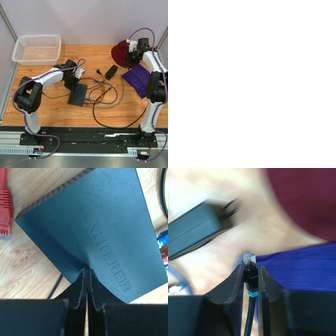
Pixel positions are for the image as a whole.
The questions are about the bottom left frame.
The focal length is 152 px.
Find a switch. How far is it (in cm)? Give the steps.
Position in the image: (105, 220)
Opposite edges: (56, 267), (149, 212)
Size in pixels = sqrt((149 - 56)**2 + (267 - 212)**2) = 108 px
Physical size ~ 9.8 cm
Distance = focal length * physical size / size in pixels = 152 * 9.8 / 108 = 13.8 cm
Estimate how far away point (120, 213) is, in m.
0.13
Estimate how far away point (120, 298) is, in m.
0.18
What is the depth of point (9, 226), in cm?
13.6
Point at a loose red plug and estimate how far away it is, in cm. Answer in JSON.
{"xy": [2, 213], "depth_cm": 12.8}
